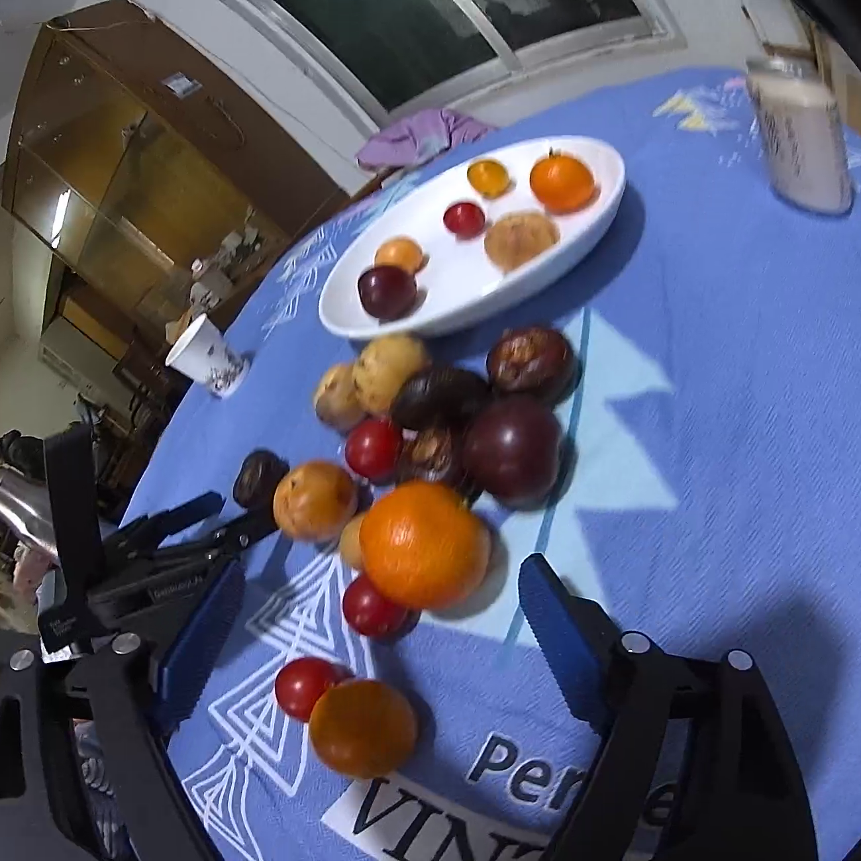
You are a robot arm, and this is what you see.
Q1. For a two-finger grasp, how wide is the big orange located at column 426, row 548?
A1. 4.0 centimeters.

Q2. How far is the big orange located at column 426, row 548 from where the picture was taken?
A2. 12.4 centimeters.

